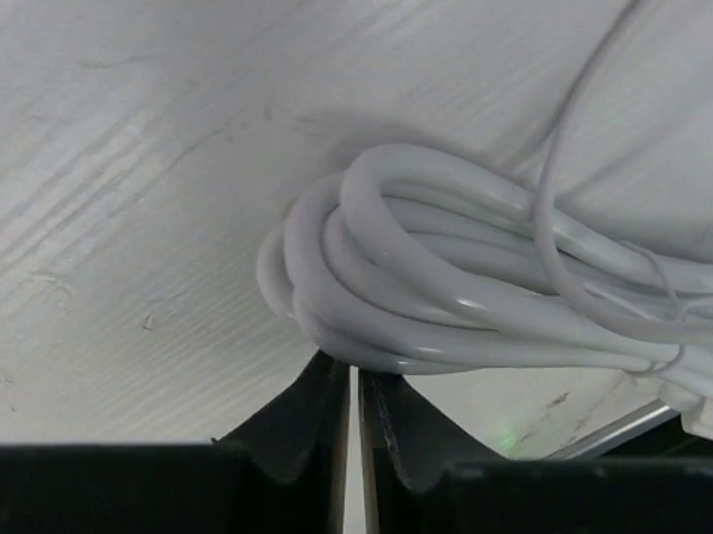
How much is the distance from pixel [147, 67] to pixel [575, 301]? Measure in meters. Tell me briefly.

Somewhere around 0.093 m.

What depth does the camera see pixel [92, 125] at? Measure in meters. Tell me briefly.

Maybe 0.107 m.

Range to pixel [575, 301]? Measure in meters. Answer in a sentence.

I'd say 0.119 m.

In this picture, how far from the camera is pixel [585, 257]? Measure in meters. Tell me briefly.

Somewhere near 0.129 m.

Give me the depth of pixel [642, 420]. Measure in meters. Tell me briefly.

Somewhere near 0.207 m.

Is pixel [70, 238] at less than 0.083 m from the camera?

no

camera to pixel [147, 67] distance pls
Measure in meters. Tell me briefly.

0.102 m.

